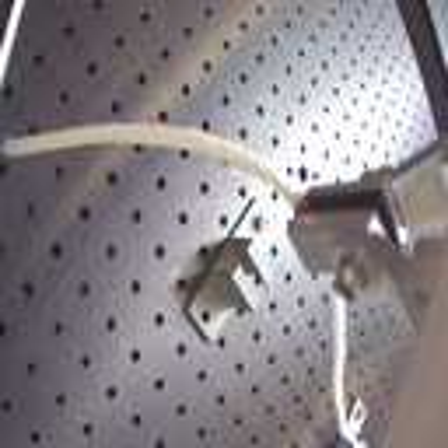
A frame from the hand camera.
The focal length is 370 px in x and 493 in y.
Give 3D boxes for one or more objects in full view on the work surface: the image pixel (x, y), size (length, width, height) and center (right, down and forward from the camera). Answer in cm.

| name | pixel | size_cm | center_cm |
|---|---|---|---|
| metal bracket | [232, 281] | [8.7, 4.4, 3.0] | [1.6, 3.0, 27.1] |

